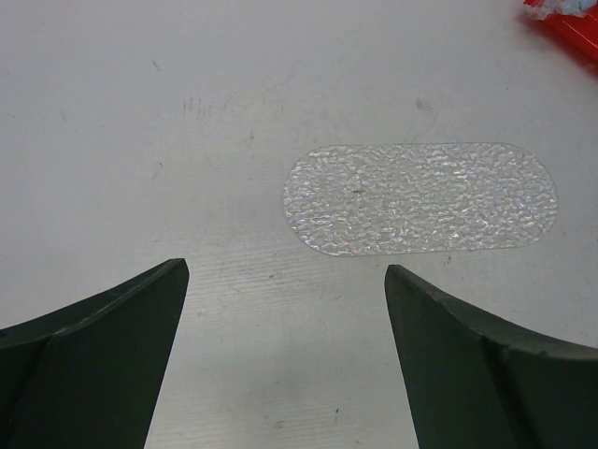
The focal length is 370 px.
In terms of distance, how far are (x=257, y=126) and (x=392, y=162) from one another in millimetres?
147

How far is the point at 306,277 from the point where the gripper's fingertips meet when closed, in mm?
205

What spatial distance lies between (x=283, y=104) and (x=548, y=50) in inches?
13.05

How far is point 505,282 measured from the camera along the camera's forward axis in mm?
366

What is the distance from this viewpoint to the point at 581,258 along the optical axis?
1.242 feet

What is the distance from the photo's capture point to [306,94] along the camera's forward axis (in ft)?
1.306

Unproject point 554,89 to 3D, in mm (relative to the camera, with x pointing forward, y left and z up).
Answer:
(426, -302, 163)

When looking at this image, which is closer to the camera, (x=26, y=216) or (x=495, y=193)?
(x=26, y=216)

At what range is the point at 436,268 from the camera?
364 millimetres

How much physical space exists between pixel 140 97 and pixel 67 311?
347mm

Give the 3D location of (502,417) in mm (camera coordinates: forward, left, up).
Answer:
(66, -37, -34)

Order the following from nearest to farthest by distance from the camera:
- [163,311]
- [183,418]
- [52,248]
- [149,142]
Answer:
[163,311] → [183,418] → [52,248] → [149,142]

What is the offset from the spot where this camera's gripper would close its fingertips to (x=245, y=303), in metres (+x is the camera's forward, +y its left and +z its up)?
(0.193, 0.043, -0.052)

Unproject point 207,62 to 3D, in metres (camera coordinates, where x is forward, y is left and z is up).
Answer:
(0.398, 0.097, 0.181)

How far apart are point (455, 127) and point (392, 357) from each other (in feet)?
0.834

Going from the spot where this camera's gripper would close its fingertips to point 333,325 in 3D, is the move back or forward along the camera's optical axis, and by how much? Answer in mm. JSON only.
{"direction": "forward", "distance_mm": 194}

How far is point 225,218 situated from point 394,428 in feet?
0.814

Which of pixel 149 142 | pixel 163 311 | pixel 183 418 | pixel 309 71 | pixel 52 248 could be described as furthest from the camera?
pixel 309 71

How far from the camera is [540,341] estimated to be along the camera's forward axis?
0.073 meters

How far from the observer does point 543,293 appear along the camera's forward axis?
1.202 ft

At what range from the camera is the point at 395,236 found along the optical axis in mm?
368

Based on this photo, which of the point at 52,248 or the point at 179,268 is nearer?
the point at 179,268

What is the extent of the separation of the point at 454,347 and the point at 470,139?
0.373 metres

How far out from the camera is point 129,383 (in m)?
0.102

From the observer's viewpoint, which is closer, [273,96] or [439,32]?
[273,96]

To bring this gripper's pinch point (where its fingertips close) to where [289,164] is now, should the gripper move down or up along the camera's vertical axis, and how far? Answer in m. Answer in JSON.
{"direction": "up", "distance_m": 0.083}

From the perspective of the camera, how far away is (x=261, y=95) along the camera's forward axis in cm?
39.4
